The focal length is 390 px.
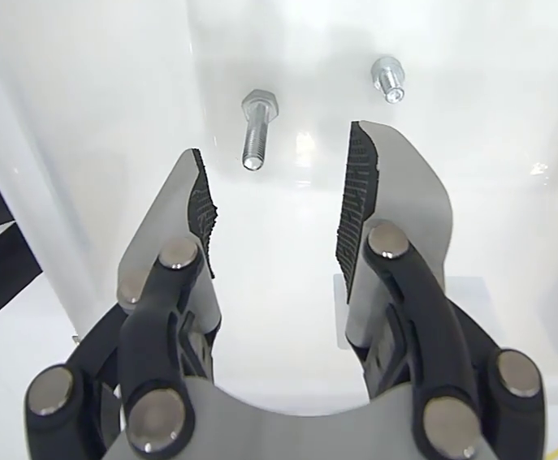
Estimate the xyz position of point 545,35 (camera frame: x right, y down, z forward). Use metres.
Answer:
(0.102, -0.074, 0.131)

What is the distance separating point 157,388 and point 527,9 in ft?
0.533

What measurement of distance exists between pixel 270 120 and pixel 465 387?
124mm

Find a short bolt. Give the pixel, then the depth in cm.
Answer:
[387, 76], 13.8 cm

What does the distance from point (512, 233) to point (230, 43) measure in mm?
180

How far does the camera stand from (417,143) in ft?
0.561

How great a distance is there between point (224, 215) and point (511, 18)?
0.159 m

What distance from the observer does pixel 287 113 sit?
163mm

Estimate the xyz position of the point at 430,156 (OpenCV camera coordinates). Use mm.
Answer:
(69, -33, 176)

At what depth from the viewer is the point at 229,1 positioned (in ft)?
0.423

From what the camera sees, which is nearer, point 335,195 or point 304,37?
point 304,37

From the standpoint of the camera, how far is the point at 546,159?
0.571 feet

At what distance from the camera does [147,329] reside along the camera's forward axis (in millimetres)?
77

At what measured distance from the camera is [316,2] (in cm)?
12.8

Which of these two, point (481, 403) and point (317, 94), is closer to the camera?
point (481, 403)

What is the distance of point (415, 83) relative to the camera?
149 mm

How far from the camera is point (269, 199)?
0.656 ft

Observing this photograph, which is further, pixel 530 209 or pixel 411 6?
pixel 530 209
